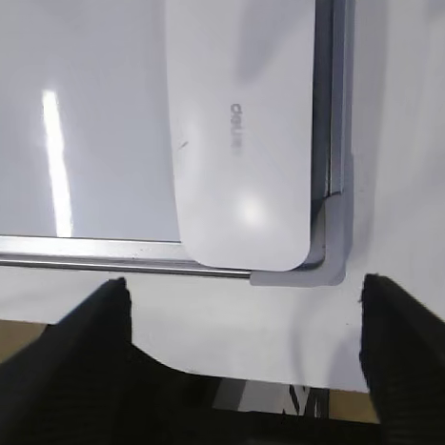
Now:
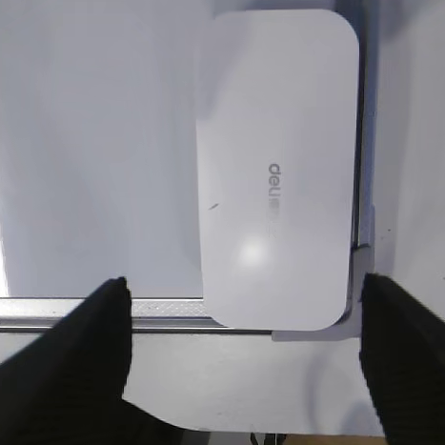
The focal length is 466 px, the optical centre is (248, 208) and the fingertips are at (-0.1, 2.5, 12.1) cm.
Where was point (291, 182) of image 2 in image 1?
[252, 122]
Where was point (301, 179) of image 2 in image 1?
[261, 119]
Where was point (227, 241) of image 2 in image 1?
[197, 180]
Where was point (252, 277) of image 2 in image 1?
[221, 218]
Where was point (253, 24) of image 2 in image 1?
out of view
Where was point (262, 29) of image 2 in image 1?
out of view
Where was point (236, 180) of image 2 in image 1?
[203, 120]
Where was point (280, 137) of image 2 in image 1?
[241, 78]
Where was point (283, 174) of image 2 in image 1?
[244, 114]
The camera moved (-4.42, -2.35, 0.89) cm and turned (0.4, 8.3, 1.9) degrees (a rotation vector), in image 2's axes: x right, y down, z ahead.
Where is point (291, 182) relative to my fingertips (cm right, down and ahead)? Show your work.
Same point in image 1: (252, 122)
Lens distortion: small
Without the rotation = (252, 122) rotated by (-0.4, -8.3, -1.9) degrees = (181, 126)
Parallax in x = 181 - 291 = -110 px
Pixels from centre = 181 - 248 = -67 px
Depth = (focal length · move right - pixels from centre · move ahead) / parallax = (466 · (-4.42) - (-67) · 0.89) / (-110) = (-2059.72 - (-59.63)) / (-110) = -2000.09 / (-110) = 18.2 cm
Right of the camera = (x - centre x) · depth / focal length = (291 - 248) · 18.2 / 466 = 1.7 cm
Down from the camera = (y - centre y) · depth / focal length = (182 - 208) · 18.2 / 466 = -1.0 cm
Offset = (right, down, depth) - fingertips = (1.7, -1.0, 18.2) - (-0.1, 2.5, 12.1) = (1.8, -3.5, 6.1) cm
Would the fingertips close on that exact spot? no
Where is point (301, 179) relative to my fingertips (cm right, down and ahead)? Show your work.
Same point in image 1: (261, 119)
Lens distortion: small
Without the rotation = (261, 119) rotated by (-0.4, -8.3, -1.9) degrees = (190, 123)
Parallax in x = 190 - 301 = -111 px
Pixels from centre = 190 - 248 = -58 px
Depth = (focal length · move right - pixels from centre · move ahead) / parallax = (466 · (-4.42) - (-58) · 0.89) / (-111) = (-2059.72 - (-51.62)) / (-111) = -2008.1 / (-111) = 18.1 cm
Right of the camera = (x - centre x) · depth / focal length = (301 - 248) · 18.1 / 466 = 2.1 cm
Down from the camera = (y - centre y) · depth / focal length = (179 - 208) · 18.1 / 466 = -1.1 cm
Offset = (right, down, depth) - fingertips = (2.1, -1.1, 18.1) - (-0.1, 2.5, 12.1) = (2.2, -3.6, 6.0) cm
Would the fingertips close on that exact spot? no
